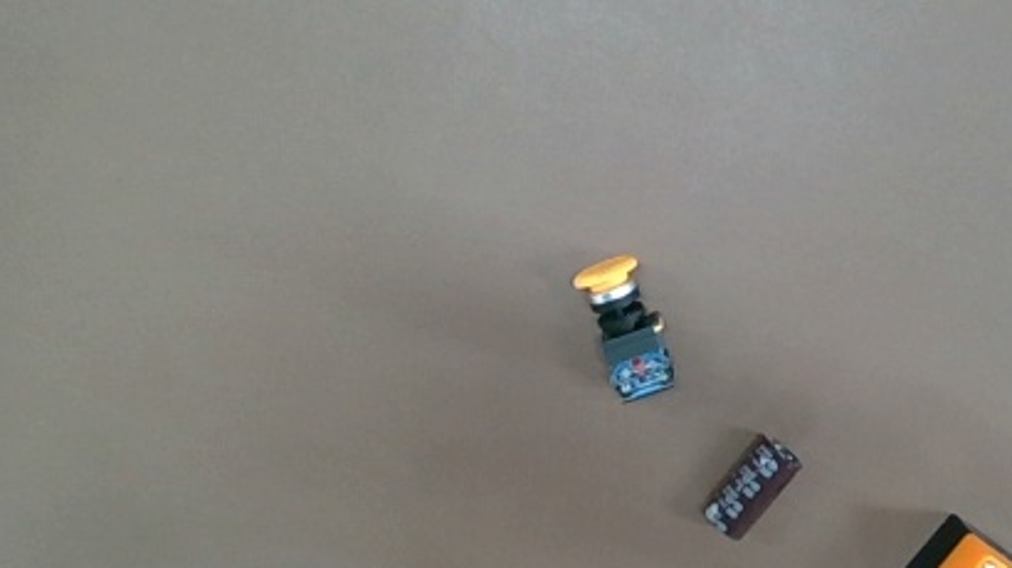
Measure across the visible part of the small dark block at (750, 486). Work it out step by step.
Actual size ≈ 6.5 cm
Edge pixels: (716, 528), (784, 446)
Size in pixels = √((784 - 716)² + (528 - 446)²) = 107 px
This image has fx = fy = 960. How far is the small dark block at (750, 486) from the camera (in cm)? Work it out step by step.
Distance from the camera = focal length · actual size / size in pixels = 960 · 6.5 / 107 = 58.3 cm
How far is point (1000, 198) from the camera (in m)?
0.561
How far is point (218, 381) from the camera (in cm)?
59.1
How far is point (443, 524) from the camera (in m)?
0.611
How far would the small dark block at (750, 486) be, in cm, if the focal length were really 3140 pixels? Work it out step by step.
Distance from the camera = focal length · actual size / size in pixels = 3140 · 6.5 / 107 = 190.7 cm
